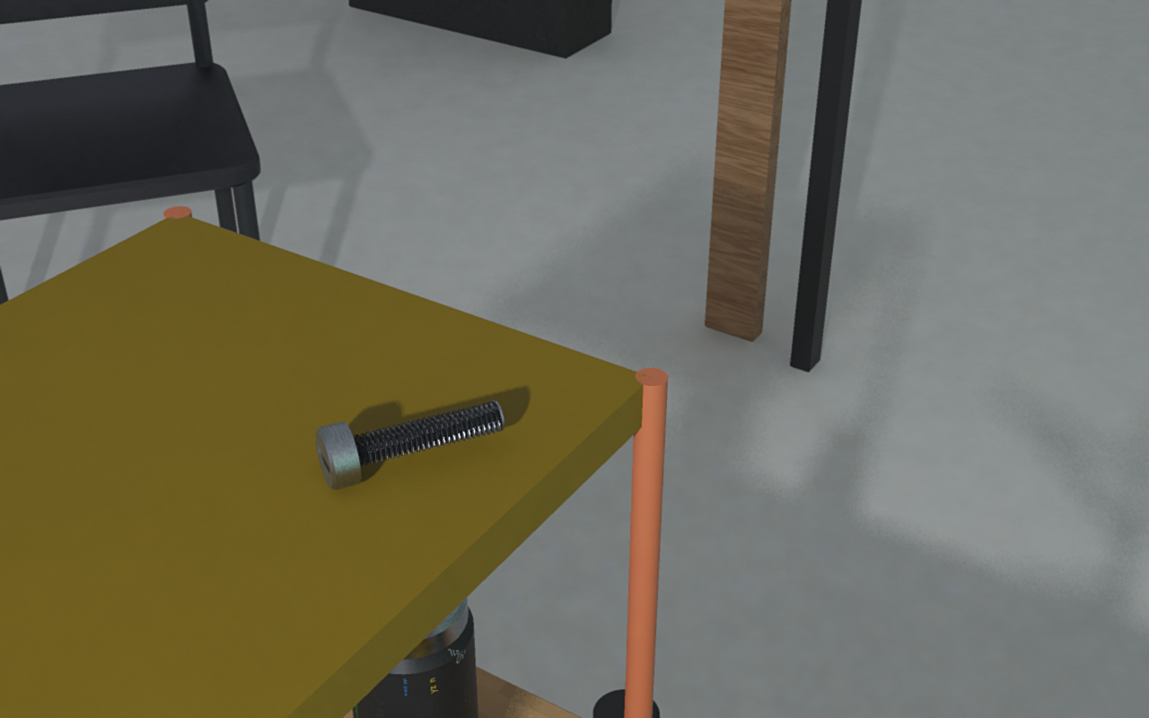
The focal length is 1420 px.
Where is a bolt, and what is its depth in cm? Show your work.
Location: (399, 440)
Opposite edges: (319, 460), (502, 414)
Size in the image = √((502 − 319)² + (460 − 414)²) = 189 px
True size ≈ 5.7 cm
Distance from the camera = focal length × true size / size in the image = 1420 × 5.7 / 189 = 42.8 cm
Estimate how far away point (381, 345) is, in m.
0.48
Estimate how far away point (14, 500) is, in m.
0.41
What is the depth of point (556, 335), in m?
2.44
